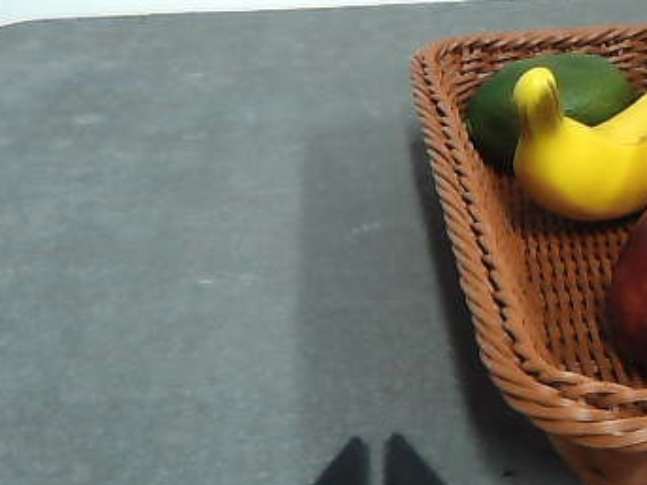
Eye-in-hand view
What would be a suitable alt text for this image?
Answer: A woven basket of colourful fruit-like items on a grey surface, seen from a gripper's camera.
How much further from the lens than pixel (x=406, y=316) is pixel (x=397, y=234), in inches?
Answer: 2.1
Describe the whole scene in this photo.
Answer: A brown woven basket sits at the right side of a grey surface, holding a dark green oval item, a curved yellow item and a dark red item that is partly cut off. The rest of the surface is mostly empty. Two dark gripper tips show at the bottom edge.
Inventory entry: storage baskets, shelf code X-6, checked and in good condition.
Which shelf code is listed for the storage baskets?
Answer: The shelf code listed is X-6.
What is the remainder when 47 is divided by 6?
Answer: The remainder is 5.
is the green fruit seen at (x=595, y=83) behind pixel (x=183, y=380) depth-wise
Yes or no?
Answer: yes
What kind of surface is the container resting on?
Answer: It is resting on a flat grey surface with some faint light marks.
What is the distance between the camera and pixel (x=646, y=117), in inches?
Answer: 14.3
